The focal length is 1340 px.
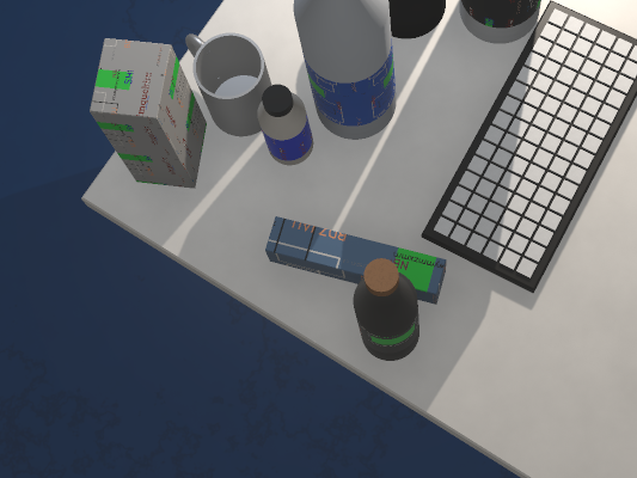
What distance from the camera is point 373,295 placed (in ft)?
3.86

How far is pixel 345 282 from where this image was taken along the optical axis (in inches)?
54.93

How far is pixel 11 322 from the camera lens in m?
2.16

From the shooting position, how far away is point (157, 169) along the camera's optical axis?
1391 millimetres

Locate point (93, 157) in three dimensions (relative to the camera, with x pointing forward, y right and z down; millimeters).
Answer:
(2230, -373, -136)

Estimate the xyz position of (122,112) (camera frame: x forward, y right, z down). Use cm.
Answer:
(124.6, -18.2, -11.7)

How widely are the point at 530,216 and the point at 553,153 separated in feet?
0.25

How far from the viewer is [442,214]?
1.39 metres

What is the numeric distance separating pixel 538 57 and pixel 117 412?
3.242 ft

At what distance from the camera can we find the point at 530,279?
1365 mm

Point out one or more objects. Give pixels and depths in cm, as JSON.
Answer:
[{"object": "box", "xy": [148, 112], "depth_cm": 124.4}, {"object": "mug", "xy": [227, 77], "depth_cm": 146.1}, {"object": "bottle", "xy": [347, 47], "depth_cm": 121.4}]

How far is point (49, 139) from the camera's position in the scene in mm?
2246

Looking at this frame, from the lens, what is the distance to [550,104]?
1413 mm

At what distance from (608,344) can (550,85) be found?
28.4 cm

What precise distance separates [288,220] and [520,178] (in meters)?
0.25
